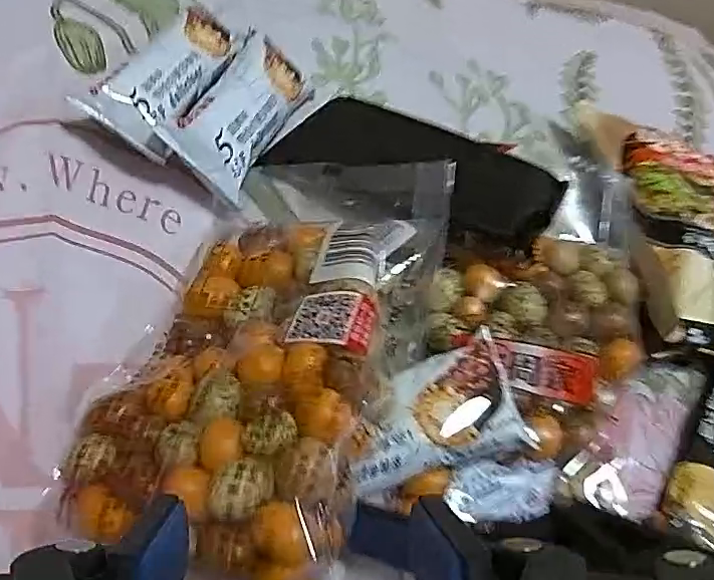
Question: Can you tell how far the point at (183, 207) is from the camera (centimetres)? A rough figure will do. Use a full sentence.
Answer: The point at (183, 207) sits 30 centimetres from the camera.

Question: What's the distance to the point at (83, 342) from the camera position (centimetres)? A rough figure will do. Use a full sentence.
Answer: The point at (83, 342) appears at a camera distance of 25 centimetres.

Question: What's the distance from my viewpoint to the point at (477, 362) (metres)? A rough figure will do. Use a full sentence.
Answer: The distance from the camera to the point at (477, 362) is 0.25 metres.

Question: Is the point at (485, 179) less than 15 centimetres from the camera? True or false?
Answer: false

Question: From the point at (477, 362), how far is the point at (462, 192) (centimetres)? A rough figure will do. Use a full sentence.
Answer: A string stretched from the point at (477, 362) to the point at (462, 192) would measure 8 centimetres.

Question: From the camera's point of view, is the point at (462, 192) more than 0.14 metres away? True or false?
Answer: true

